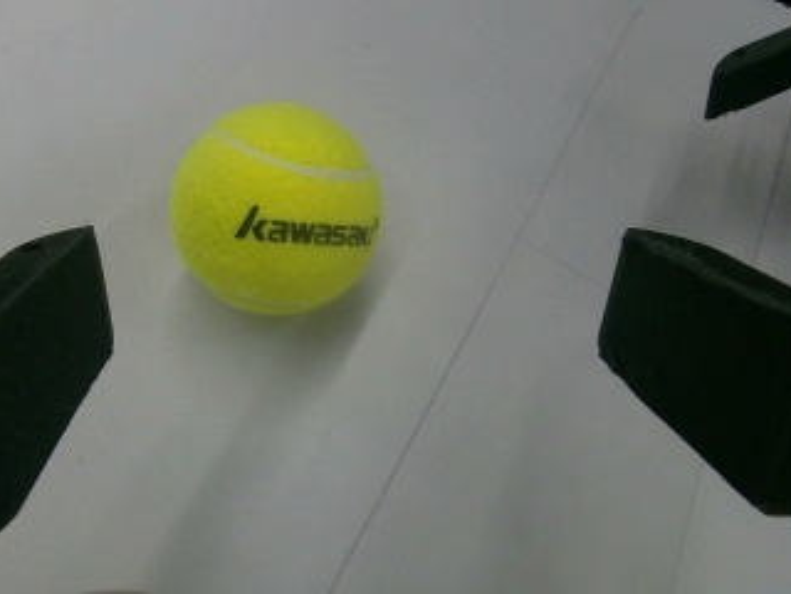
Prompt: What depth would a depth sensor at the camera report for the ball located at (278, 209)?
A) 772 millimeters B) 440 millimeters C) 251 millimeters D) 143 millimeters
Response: D

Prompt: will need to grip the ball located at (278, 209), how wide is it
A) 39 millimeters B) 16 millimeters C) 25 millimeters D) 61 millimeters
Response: D

